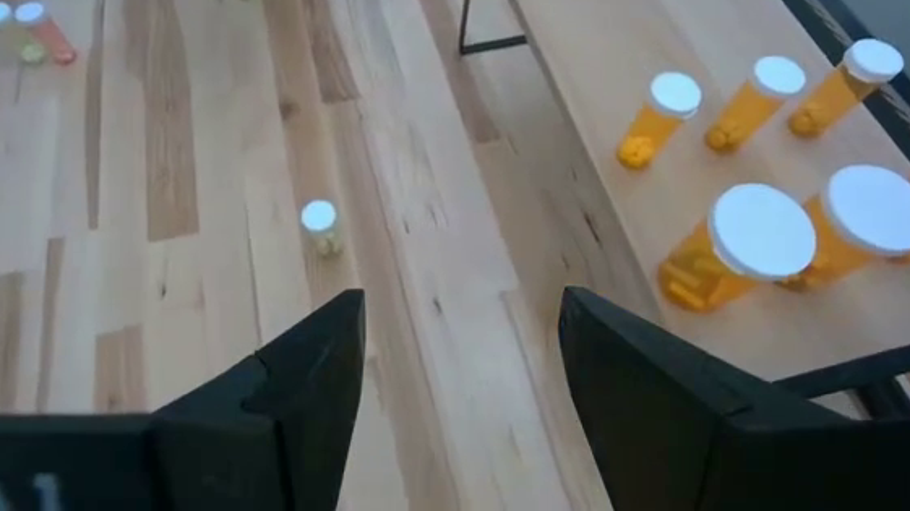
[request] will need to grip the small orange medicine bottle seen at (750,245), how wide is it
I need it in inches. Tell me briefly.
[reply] About 1.8 in.
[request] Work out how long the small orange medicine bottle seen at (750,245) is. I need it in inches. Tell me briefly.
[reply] About 3.0 in, I think.
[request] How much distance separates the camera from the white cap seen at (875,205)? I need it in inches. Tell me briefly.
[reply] Close to 9.5 in.
